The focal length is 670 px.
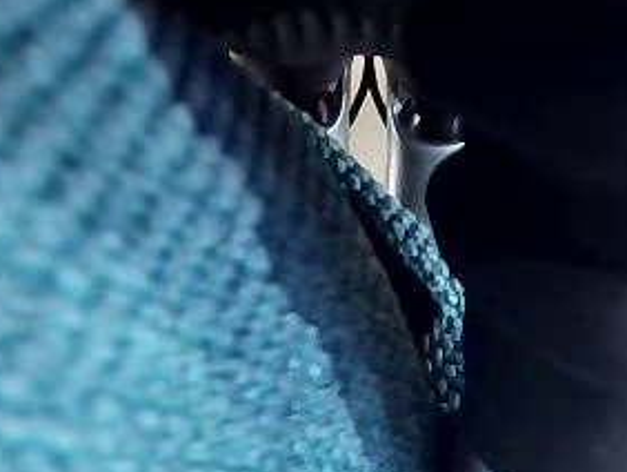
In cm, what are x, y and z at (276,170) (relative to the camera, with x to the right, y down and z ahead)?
(-0.3, -0.6, 7.4)

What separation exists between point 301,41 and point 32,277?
0.046 m

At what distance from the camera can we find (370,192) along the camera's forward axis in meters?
0.101

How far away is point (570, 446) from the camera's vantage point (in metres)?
0.063

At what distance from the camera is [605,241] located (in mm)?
58

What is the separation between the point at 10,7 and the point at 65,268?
0.018 metres

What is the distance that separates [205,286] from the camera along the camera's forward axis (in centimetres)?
6.5

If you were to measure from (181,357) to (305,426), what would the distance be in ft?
0.056

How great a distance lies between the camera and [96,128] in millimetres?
59

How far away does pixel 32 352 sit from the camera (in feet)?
0.175

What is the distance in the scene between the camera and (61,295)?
2.18 inches

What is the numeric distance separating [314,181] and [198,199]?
0.018m

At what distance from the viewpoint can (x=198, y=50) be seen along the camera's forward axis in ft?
0.229

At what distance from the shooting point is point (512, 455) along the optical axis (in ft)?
0.226

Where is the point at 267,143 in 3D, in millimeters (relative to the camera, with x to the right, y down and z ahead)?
(-4, -9, 75)

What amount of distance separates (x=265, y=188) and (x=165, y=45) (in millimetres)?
15

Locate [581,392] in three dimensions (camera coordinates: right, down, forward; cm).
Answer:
(2.6, 1.5, 6.0)
